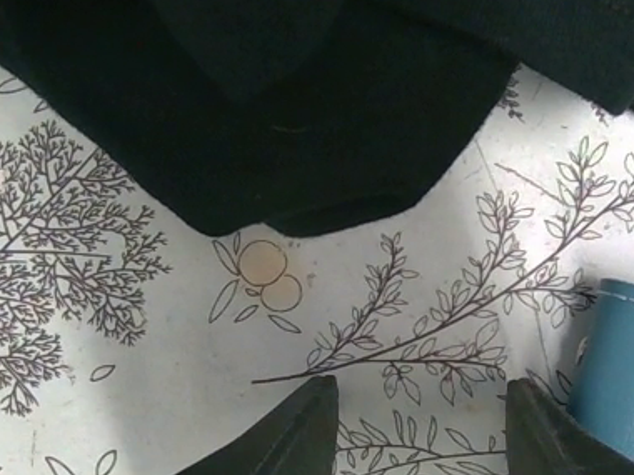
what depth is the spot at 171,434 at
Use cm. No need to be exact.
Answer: 16 cm.
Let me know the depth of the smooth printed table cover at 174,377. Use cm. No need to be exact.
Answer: 16 cm.
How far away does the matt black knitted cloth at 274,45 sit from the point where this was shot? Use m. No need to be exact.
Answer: 0.08 m.
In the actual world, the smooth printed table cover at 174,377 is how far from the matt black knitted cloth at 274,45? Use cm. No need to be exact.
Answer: 9 cm.
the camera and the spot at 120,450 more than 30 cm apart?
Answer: No.
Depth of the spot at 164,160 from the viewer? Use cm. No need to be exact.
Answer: 10 cm.
